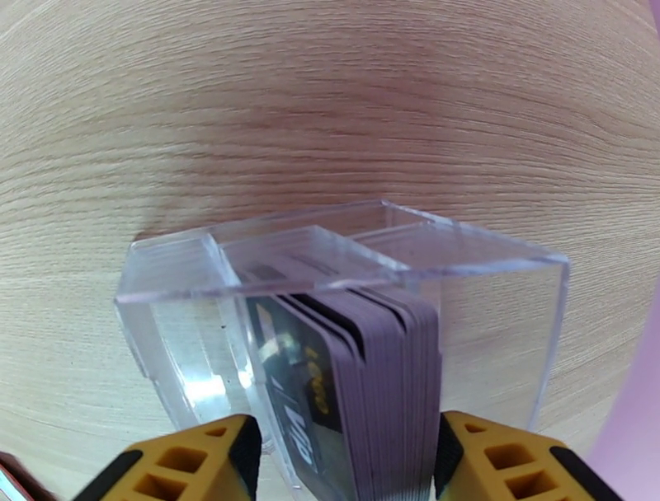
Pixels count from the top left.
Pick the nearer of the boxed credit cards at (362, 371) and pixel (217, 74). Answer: That's the boxed credit cards at (362, 371).
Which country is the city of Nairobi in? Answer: Kenya
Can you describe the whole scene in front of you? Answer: My two yellow and black gripper fingers are at a clear plastic box holding a stack of cards with rounded corners. The box is on a light wood-grain surface. A pinkish-purple shape runs along the right edge, and part of a dark reddish object shows in the bottom left corner.
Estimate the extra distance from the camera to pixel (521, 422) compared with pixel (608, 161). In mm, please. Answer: Around 45 millimeters, I think.
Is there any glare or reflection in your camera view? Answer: Yes, there is a bright white reflection on the left part of the clear plastic.
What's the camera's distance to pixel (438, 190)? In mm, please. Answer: Looks like 117 millimeters.
